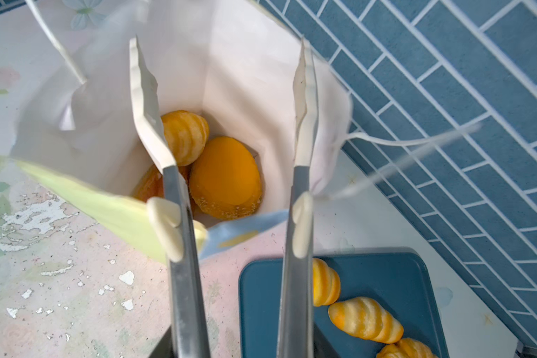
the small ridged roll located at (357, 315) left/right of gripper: Right
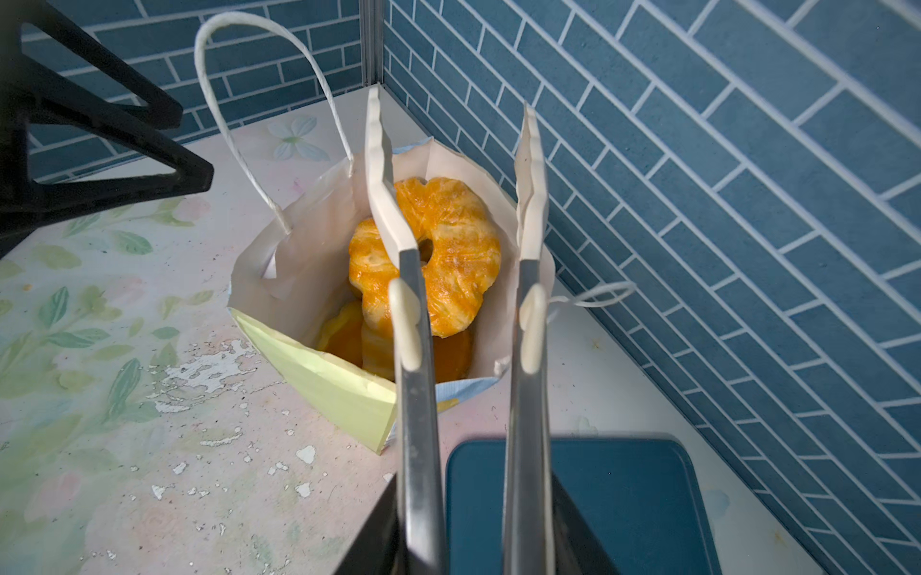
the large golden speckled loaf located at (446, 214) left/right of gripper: Left
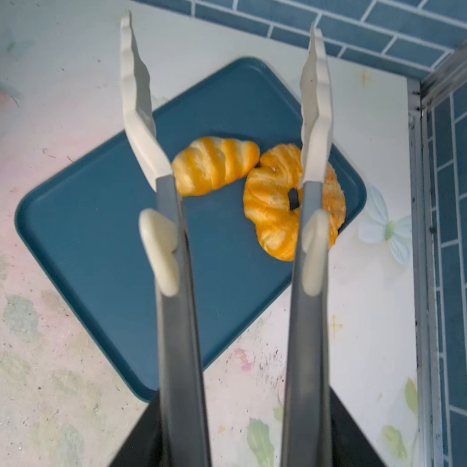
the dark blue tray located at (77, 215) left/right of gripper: Left
